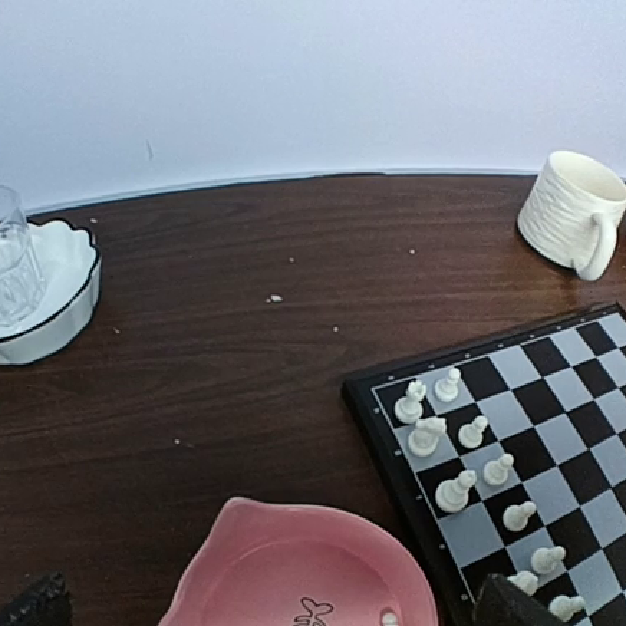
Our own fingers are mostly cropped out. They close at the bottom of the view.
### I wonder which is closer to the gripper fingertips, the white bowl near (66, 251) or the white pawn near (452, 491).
white pawn

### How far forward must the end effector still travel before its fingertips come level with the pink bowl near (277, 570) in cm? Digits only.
11.2

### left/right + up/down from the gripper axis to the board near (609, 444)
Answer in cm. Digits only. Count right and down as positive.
+23.4, +8.3

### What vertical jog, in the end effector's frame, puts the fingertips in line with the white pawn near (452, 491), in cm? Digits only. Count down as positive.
+8.6

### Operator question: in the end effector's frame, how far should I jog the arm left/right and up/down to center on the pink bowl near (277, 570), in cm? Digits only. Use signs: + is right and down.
+0.2, +11.9

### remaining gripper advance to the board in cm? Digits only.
16.7

